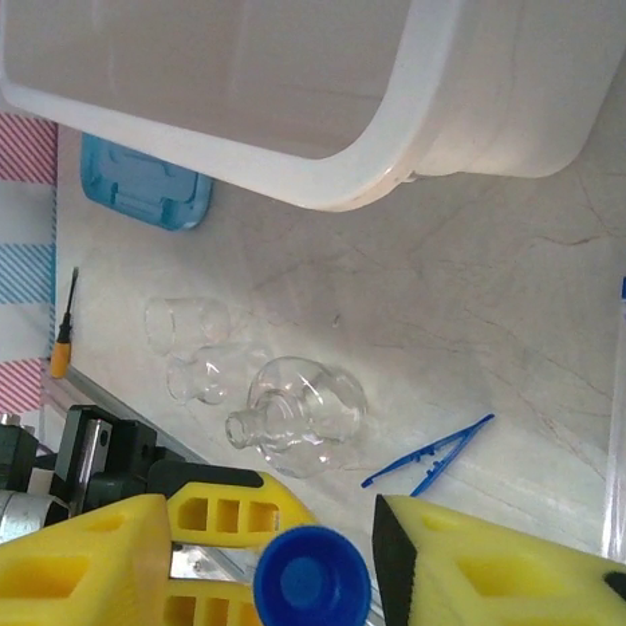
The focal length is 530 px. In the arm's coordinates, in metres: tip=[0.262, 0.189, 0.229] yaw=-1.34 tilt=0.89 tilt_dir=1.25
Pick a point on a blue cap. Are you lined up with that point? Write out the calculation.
Blue cap: at (310, 585)
Going straight down, the gripper lands at: (610, 382)
Error right in the picture ≈ -0.027 m
Error up in the picture ≈ -0.038 m
Picture right, in the arm's axes = (cos(yaw), sin(yaw)) = (cos(-1.34), sin(-1.34)) = (0.229, -0.973)
Picture up, in the arm's axes = (-sin(yaw), cos(yaw)) = (0.973, 0.229)
Move = error right × picture right + error up × picture up = -0.027 × (0.229, -0.973) + (-0.038) × (0.973, 0.229) = (-0.043, 0.018) m
Goal = tip + move = (0.262, 0.189) + (-0.043, 0.018) = (0.219, 0.207) m
Distance to move = √((-0.043)² + 0.018²) = 0.047 m
Lined up (within 0.02 m)? 0.047 ≥ 0.02, so no
